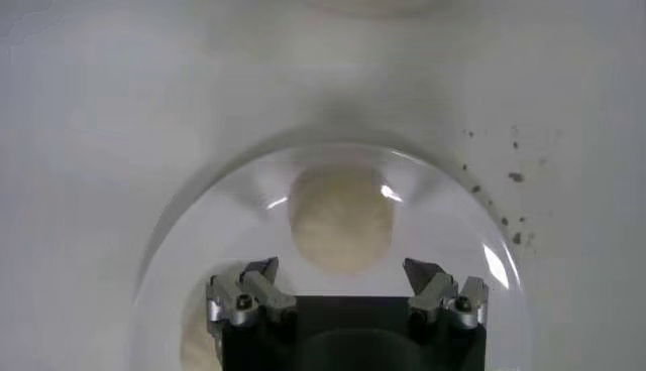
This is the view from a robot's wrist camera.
Ignore everything else; how wide is the baozi at pixel 340,218?
about 8.6 cm
What's the z-distance of the baozi at pixel 340,218 from the camera?
about 27.2 cm
